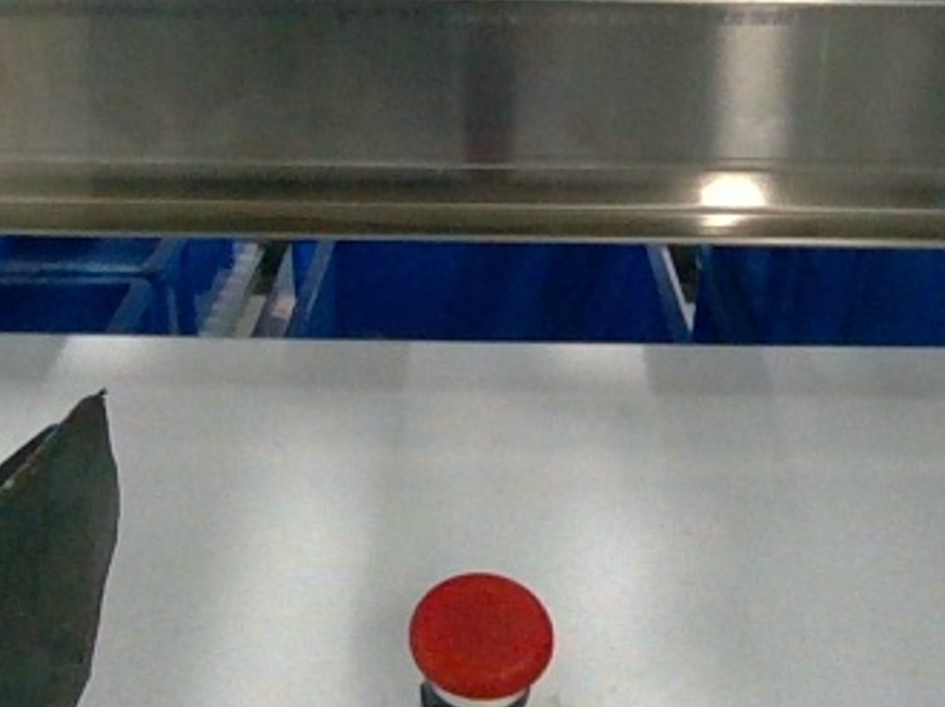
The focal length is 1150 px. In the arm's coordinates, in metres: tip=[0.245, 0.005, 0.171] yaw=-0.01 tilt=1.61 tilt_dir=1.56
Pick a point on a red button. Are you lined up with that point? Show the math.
Red button: pixel (479, 671)
Spot straight below the gripper: below the image
Error right in the image ~ -0.008 m
Error up in the image ~ 0.124 m
Image right, in the arm's axes = (cos(yaw), sin(yaw)) = (cos(-0.01), sin(-0.01)) = (1.000, -0.010)
Image up, in the arm's axes = (-sin(yaw), cos(yaw)) = (0.010, 1.000)
Move = error right * image right + error up * image up = -0.008 * (1.000, -0.010) + 0.124 * (0.010, 1.000) = (-0.007, 0.124) m
Target = tip + move = (0.245, 0.005) + (-0.007, 0.124) = (0.238, 0.129) m
Distance to move = sqrt((-0.007)**2 + 0.124**2) = 0.124 m
Lined up (within 0.02 m)? 0.124 >= 0.02, so no
